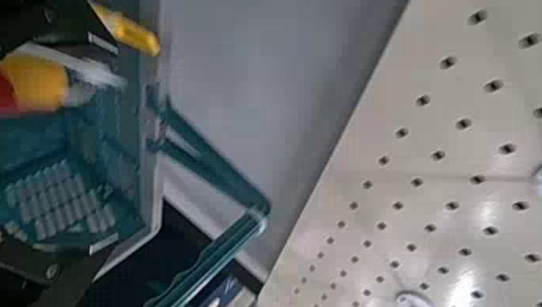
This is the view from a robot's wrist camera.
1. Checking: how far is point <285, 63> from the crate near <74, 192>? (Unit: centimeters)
Straight line: 25.7 centimetres.
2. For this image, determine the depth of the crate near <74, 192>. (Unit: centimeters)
35.8 centimetres.
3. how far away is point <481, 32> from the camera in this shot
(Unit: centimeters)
That's 19.1 centimetres.
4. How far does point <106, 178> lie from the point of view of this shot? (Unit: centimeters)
Around 35.9 centimetres.
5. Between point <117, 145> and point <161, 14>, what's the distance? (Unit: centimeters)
15.3 centimetres
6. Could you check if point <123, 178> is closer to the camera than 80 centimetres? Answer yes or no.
Yes.
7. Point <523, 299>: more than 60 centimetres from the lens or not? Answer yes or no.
No.
